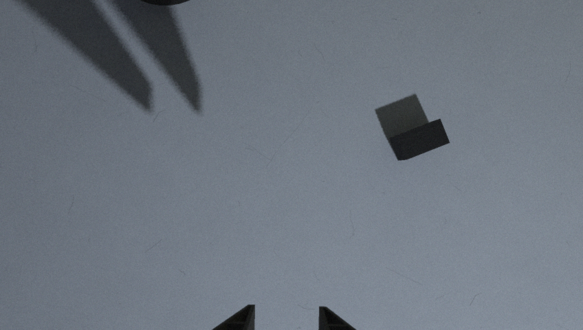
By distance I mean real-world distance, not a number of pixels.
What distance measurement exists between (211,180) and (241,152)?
3.1 centimetres

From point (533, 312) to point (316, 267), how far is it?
0.551ft

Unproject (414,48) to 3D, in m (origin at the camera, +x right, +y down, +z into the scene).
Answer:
(0.094, -0.089, 0.284)

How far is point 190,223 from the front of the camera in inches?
10.99

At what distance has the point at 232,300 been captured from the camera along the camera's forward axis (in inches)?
10.97

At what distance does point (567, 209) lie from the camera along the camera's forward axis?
284mm

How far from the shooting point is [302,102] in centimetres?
28.2

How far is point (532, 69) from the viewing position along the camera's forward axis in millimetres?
285

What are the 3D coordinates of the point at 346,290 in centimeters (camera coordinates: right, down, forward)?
(4.1, 9.4, 28.0)

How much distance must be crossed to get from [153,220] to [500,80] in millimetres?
283

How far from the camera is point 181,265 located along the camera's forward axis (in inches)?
10.96

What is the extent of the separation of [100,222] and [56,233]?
33 millimetres

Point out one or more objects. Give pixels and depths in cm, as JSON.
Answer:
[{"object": "block", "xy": [419, 140], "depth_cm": 26.2}]

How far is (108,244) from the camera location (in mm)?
278

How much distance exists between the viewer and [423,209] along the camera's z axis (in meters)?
0.282
